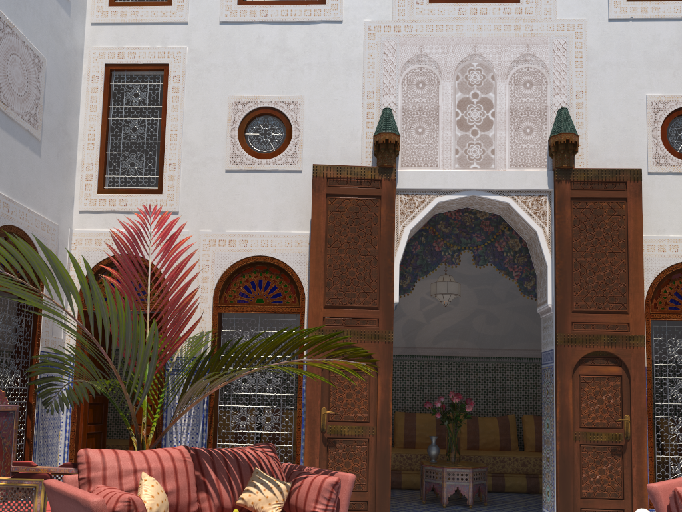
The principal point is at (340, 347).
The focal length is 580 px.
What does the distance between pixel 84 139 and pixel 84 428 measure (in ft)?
6.81

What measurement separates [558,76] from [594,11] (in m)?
0.54

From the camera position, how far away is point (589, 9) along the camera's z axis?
162 inches

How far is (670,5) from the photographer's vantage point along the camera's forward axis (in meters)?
4.09

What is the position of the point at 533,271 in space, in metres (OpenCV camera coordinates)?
(1.40, -0.56, 4.26)

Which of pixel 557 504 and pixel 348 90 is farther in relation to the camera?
pixel 348 90

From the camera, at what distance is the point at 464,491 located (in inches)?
182

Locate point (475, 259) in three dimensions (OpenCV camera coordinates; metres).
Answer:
(0.99, -0.66, 4.29)

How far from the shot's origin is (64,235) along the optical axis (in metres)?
4.07

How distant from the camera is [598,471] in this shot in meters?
3.80

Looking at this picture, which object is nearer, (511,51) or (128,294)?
(128,294)

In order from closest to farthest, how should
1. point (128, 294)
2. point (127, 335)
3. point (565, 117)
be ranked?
point (127, 335) < point (128, 294) < point (565, 117)

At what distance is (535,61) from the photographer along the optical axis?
4.10m

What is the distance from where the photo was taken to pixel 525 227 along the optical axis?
13.4ft

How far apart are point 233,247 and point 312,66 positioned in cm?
143

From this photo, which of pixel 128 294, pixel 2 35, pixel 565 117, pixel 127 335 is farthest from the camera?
pixel 565 117

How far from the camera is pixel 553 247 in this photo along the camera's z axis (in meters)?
3.98

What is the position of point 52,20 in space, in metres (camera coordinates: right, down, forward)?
(-1.91, -2.17, 3.86)

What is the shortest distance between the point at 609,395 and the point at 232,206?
9.41 ft

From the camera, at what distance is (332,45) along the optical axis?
165 inches

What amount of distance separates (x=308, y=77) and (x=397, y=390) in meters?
3.27

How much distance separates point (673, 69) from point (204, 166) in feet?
11.0

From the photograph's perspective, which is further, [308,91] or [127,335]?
[308,91]
